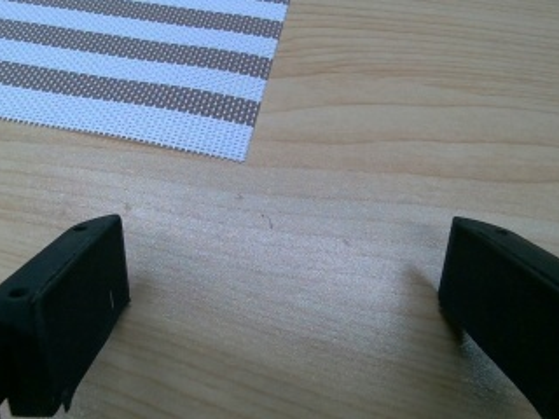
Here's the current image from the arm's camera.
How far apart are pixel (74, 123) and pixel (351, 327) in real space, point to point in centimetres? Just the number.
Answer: 11
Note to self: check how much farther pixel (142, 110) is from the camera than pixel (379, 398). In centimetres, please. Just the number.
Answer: 4
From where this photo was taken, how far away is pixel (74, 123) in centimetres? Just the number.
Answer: 12
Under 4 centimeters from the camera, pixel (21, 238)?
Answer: No.
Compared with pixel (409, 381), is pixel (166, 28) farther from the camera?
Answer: Yes.
